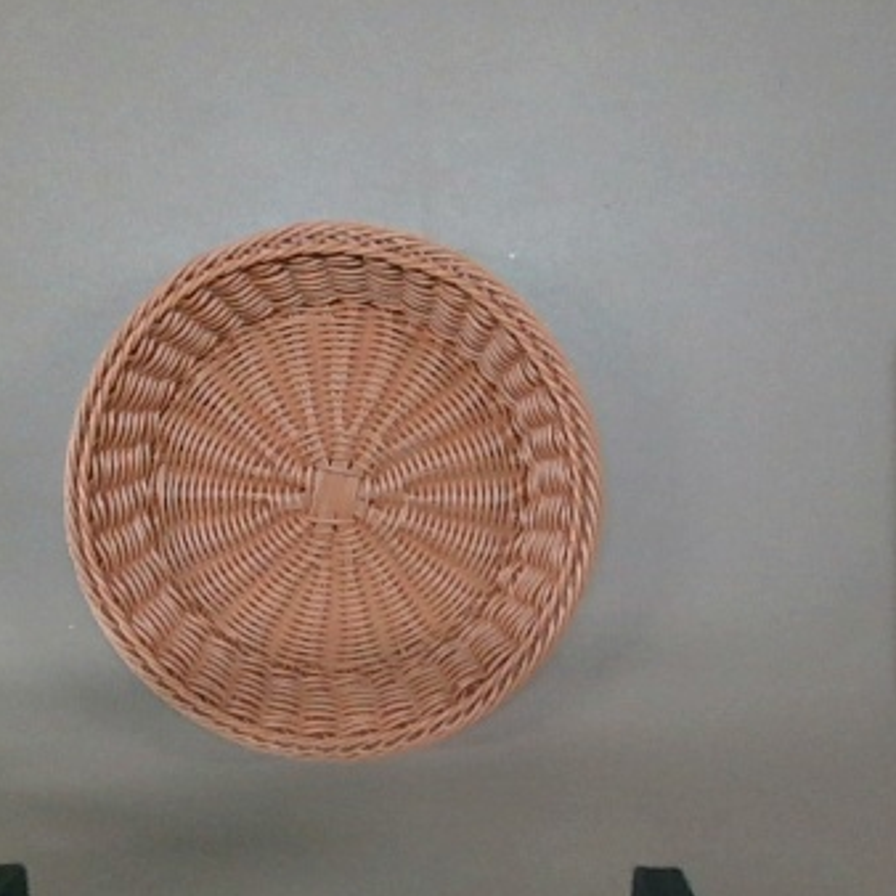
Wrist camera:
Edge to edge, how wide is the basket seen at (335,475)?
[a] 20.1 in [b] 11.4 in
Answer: b
